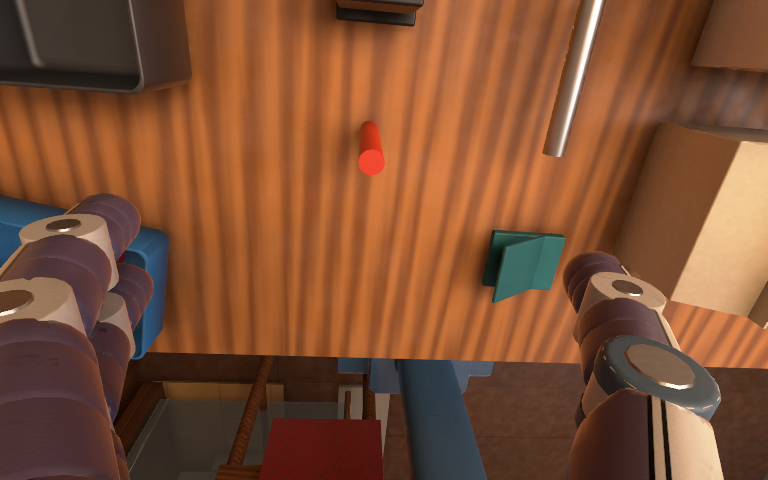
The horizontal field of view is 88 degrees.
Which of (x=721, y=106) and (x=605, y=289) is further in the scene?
(x=721, y=106)

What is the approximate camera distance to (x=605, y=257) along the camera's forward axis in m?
0.13

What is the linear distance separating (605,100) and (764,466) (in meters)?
2.67

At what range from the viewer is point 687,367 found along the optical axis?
0.254ft

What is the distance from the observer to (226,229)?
0.37 meters

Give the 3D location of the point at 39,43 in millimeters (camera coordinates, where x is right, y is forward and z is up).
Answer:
(-257, 298, 147)

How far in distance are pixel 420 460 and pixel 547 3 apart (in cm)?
85.1

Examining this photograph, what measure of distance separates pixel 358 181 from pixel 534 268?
191 millimetres

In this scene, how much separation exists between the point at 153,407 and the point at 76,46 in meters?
1.54

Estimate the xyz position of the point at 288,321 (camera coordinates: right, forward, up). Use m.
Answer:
(-0.100, 0.419, -0.086)

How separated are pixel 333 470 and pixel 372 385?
0.28 m

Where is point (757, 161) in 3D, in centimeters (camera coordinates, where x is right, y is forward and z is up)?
(25.4, 27.2, 5.3)

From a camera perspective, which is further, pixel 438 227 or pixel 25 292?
pixel 438 227

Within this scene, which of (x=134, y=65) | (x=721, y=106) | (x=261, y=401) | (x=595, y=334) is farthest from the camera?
(x=261, y=401)

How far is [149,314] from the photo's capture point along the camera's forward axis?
363 mm

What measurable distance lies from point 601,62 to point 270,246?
328mm

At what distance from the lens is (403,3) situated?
0.25 metres

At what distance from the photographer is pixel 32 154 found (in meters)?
0.34

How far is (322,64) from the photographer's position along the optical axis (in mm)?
316

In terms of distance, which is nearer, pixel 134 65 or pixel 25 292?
pixel 25 292

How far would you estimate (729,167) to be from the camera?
10.97 inches

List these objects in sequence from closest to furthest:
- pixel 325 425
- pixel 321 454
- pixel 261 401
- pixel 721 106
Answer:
pixel 721 106 → pixel 321 454 → pixel 325 425 → pixel 261 401

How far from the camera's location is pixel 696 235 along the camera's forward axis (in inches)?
11.90
